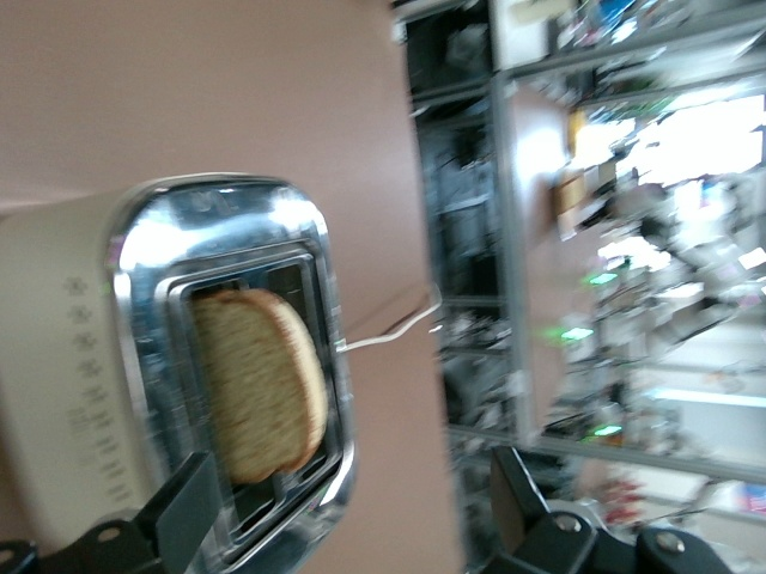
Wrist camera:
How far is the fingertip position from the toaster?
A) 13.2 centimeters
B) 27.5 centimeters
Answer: A
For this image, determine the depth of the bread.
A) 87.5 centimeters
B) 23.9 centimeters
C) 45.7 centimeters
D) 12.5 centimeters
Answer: B
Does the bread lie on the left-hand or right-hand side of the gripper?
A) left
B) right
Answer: A
